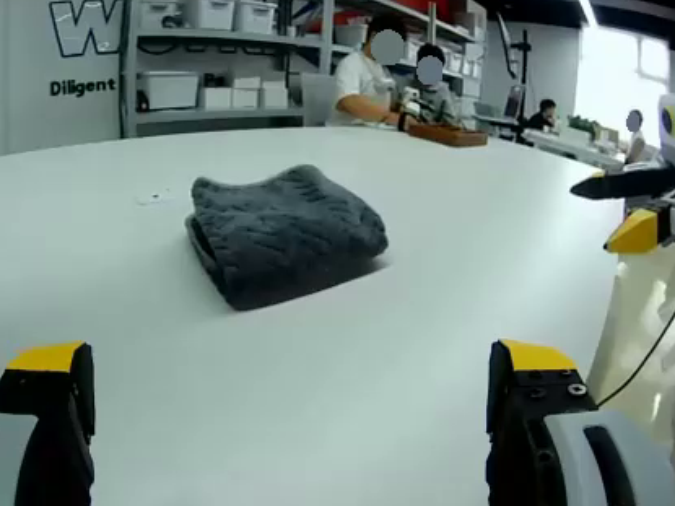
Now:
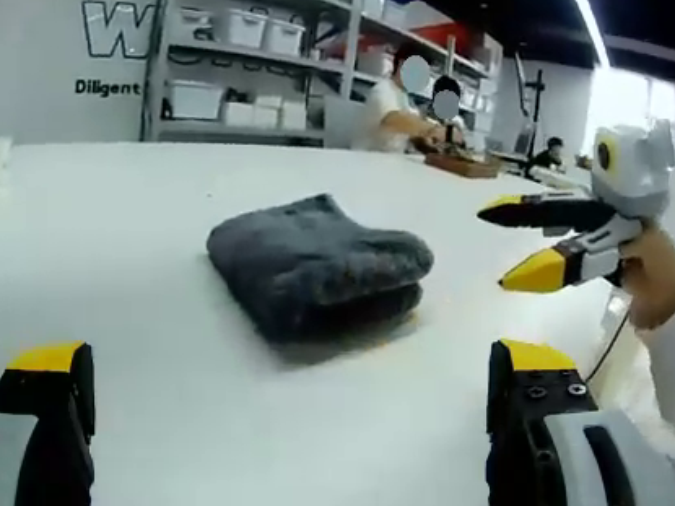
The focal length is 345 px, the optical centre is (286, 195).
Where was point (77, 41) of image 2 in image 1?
[47, 43]
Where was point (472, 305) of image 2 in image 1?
[445, 312]
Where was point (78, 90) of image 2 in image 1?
[53, 92]
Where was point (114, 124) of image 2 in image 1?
[92, 122]
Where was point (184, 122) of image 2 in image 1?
[162, 113]
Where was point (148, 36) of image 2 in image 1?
[119, 30]
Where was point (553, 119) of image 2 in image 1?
[542, 80]
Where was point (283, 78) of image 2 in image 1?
[261, 58]
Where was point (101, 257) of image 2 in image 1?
[28, 280]
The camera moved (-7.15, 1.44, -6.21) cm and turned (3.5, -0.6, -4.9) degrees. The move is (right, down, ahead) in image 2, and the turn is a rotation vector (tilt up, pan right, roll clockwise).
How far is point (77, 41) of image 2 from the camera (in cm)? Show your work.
In image 1: (47, 43)
Lens distortion: too large to triangulate
Depth ≈ 207.8 cm
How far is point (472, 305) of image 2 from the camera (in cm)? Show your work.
In image 1: (445, 312)
Lens distortion: too large to triangulate
Depth ≈ 34.1 cm
